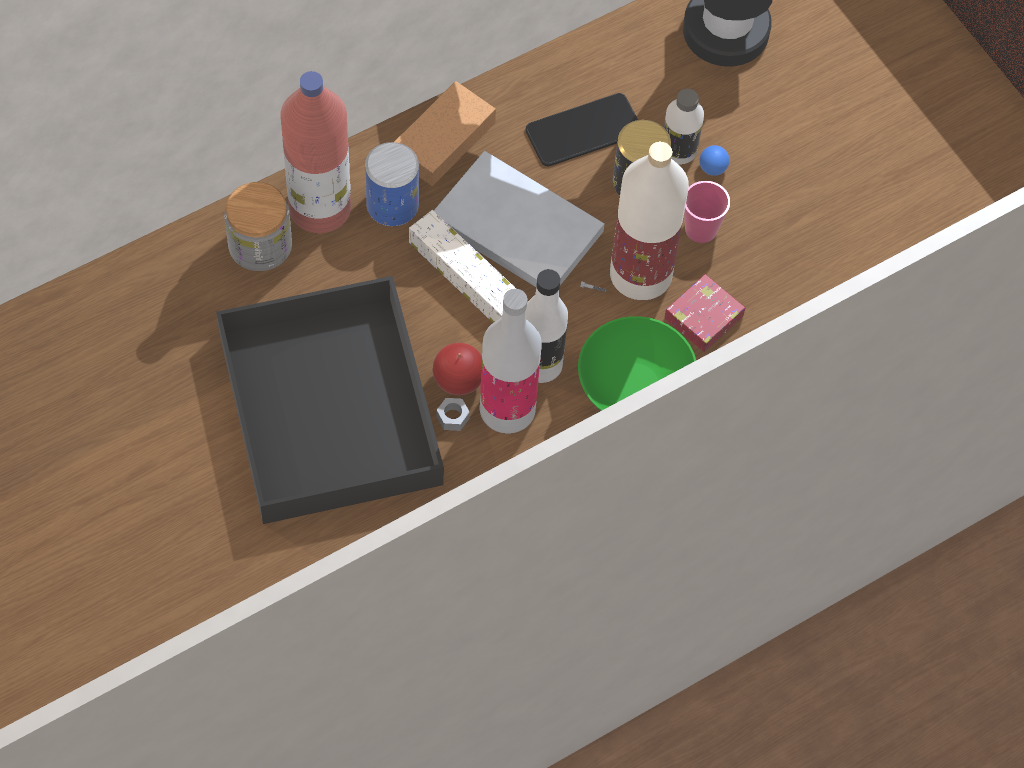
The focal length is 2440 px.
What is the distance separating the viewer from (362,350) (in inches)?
131.60

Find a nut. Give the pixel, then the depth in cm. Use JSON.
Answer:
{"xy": [453, 406], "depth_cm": 330.0}

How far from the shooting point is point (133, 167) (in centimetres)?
384.8

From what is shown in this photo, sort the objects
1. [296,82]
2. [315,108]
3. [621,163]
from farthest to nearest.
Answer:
[296,82] > [621,163] > [315,108]

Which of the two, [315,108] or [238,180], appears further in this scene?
[238,180]

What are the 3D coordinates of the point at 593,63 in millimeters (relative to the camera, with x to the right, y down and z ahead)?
(119, -469, 3579)

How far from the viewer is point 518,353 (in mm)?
3115

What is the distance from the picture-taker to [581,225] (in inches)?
134.75

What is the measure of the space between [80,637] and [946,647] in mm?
1573

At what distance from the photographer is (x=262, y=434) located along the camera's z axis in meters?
3.279

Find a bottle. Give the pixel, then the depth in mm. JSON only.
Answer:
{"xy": [684, 125], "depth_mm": 3420}

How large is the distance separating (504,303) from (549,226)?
401 millimetres

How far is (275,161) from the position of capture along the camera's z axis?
4.065 meters

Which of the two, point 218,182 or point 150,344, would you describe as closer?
point 150,344

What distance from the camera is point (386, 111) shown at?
162.55 inches

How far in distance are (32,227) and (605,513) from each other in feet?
3.955

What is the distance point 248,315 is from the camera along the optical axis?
10.900 feet

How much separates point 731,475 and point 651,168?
1.399 ft

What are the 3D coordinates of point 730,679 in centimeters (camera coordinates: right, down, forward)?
(35.9, 48.6, 401.5)
